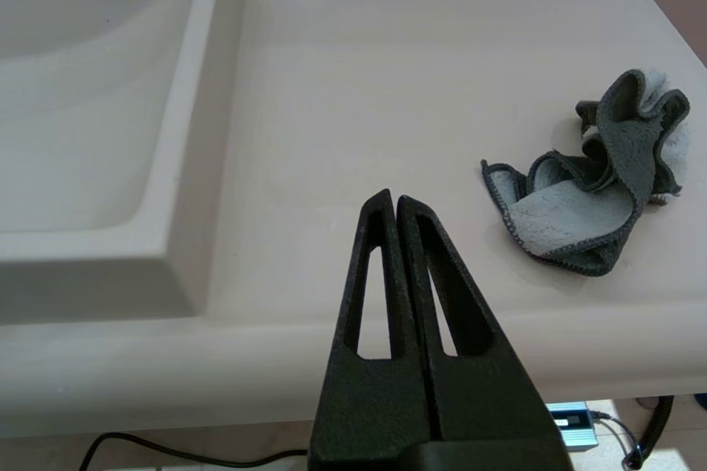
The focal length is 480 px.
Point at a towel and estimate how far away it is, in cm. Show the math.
Pixel: (593, 181)
Endpoints: (511, 237), (670, 138)
Span in the image = √((670 - 511)² + (237 - 138)²) = 187 px
Real span ≈ 10.6 cm
Depth = focal length × real span / span in the image = 480 × 10.6 / 187 = 27.2 cm
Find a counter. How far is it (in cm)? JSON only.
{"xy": [408, 71], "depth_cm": 37.2}
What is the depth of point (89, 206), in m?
0.322
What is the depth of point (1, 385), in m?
0.220
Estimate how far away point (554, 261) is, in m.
0.277
